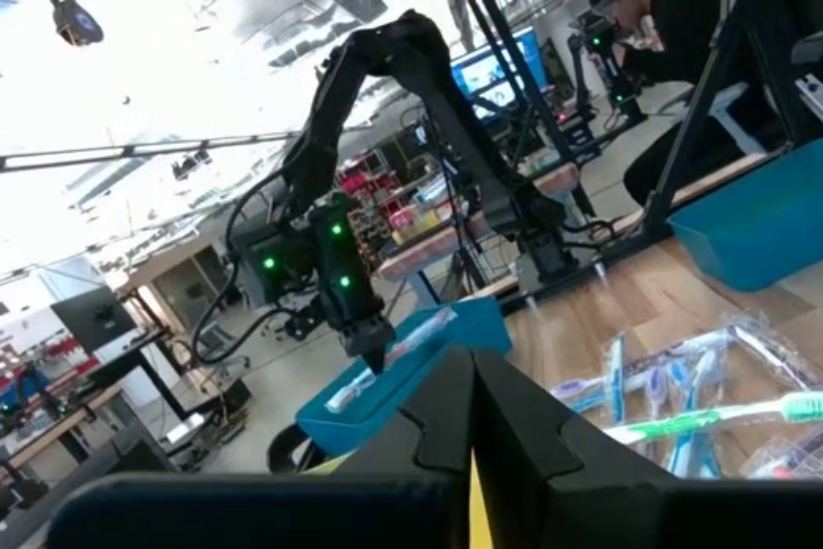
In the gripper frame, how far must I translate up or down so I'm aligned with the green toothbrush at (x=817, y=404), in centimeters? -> For the arm to point straight at the green toothbrush at (x=817, y=404), its up/down shift in the gripper frame is 11.8 centimeters down.
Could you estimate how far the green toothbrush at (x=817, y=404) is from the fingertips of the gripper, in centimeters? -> The fingertips are 30.9 centimeters from the green toothbrush at (x=817, y=404).
